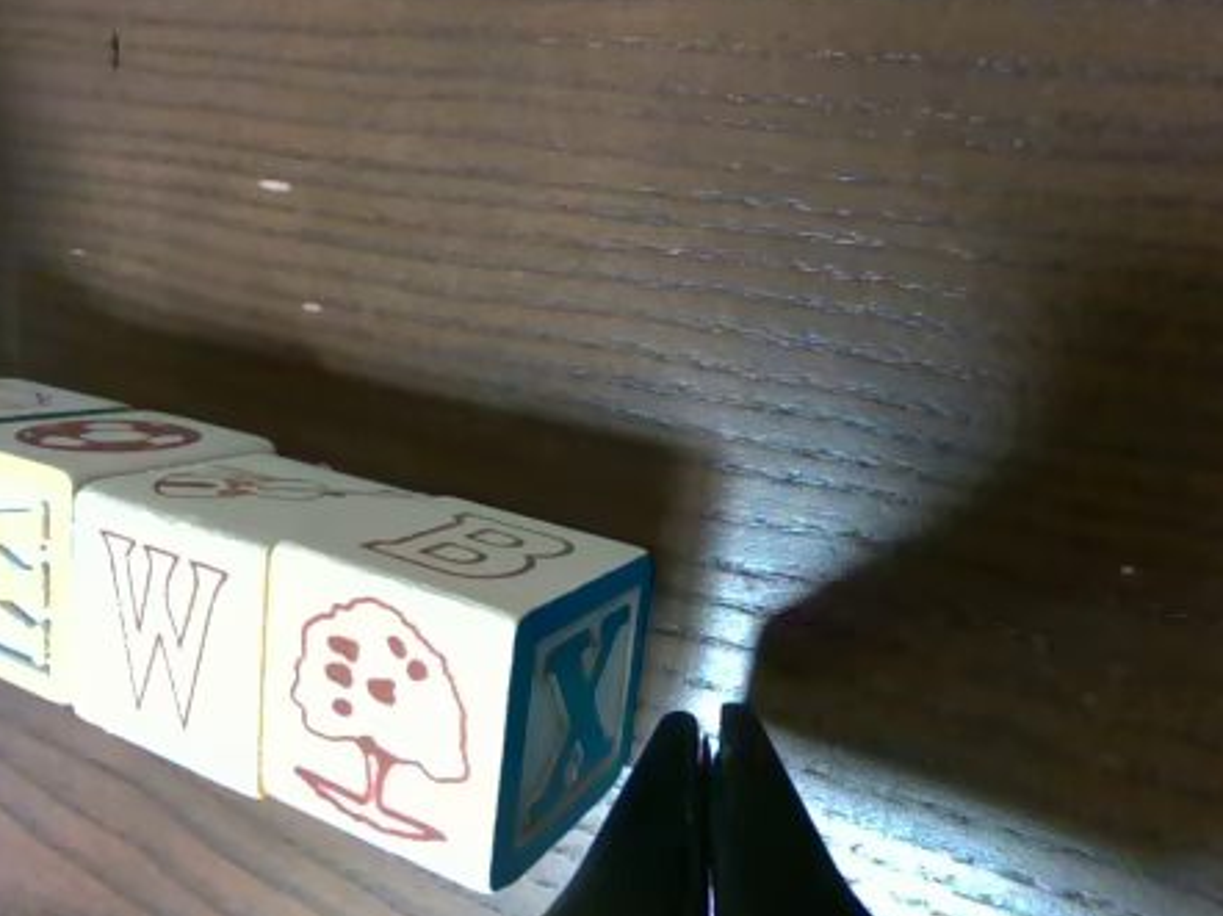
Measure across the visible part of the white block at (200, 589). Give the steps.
Actual span ≈ 3.7 cm
Edge pixels: (127, 736), (267, 456)
Apparent span = sqrt((267 - 127)^2 + (736 - 456)^2) = 313 px
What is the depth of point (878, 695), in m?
0.099
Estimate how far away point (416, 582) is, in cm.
8.7
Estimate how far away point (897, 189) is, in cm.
9.1
